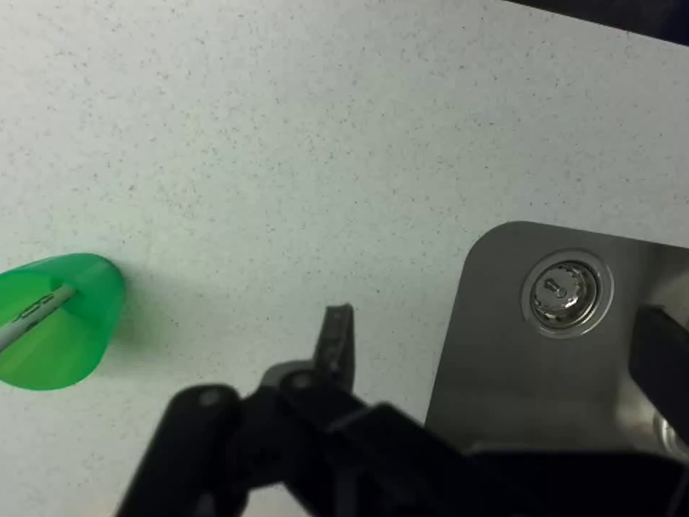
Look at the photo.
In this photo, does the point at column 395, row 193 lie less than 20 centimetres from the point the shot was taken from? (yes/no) no
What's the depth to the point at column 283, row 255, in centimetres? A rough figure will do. I'd estimate 40 centimetres.
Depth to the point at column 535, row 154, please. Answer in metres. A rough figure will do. Roughly 0.39 metres from the viewpoint.
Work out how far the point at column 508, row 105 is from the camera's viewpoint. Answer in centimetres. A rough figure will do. That's 38 centimetres.
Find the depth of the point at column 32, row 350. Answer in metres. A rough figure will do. The camera is 0.33 metres from the point at column 32, row 350.
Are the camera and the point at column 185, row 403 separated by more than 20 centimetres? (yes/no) no
